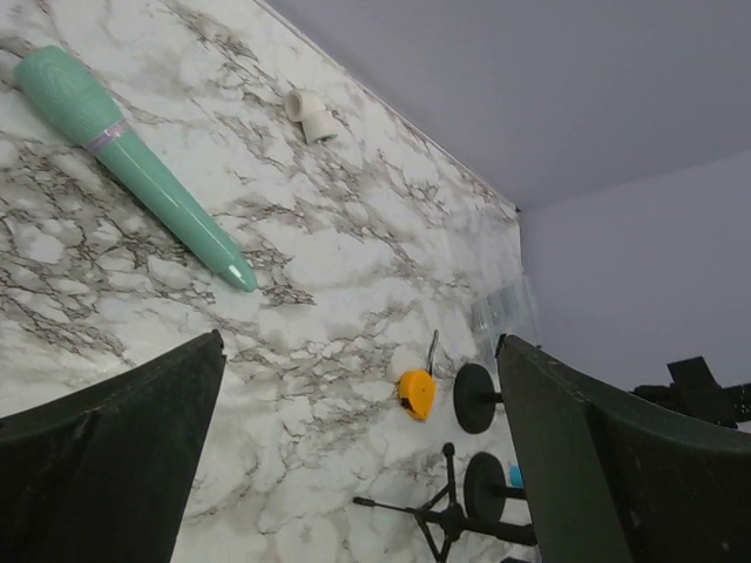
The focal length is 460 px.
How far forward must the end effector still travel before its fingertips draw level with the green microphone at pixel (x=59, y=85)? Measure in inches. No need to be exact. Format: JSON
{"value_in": 9}

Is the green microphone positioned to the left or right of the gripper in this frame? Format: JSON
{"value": "left"}

